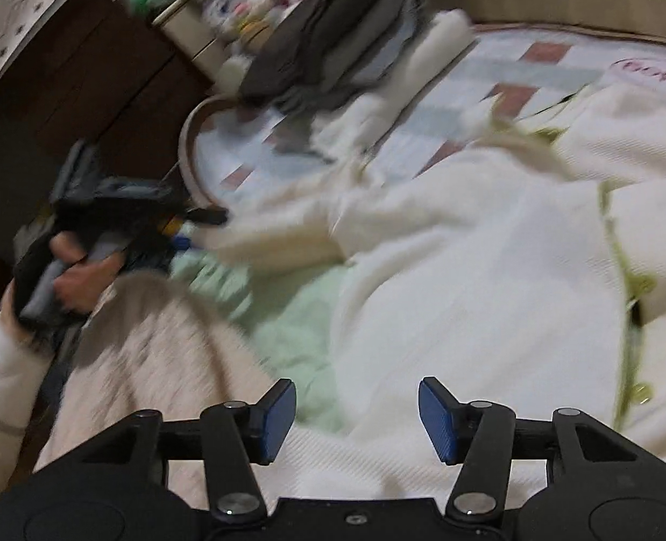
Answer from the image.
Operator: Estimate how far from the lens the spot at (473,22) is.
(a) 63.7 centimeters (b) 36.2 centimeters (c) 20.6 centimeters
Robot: a
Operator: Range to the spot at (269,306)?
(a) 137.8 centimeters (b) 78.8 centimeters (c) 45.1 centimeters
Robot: c
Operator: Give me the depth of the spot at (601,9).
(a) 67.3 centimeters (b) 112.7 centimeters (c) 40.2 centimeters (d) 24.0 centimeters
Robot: c
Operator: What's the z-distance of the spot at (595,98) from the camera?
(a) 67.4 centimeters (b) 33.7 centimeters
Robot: b
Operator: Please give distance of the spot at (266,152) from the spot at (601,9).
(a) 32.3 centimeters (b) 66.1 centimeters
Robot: b
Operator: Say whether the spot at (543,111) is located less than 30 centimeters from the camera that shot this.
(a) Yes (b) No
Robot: b
